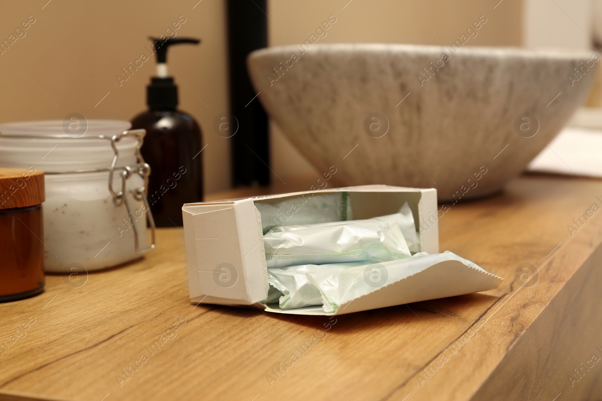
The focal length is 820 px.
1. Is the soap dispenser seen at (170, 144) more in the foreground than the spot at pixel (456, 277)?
no
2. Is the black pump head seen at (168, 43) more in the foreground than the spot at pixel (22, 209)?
no
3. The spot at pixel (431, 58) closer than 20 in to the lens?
no
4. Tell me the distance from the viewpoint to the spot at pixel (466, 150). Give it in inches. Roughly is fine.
31 in
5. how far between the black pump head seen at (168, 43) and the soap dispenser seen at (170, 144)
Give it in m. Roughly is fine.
0.09 m
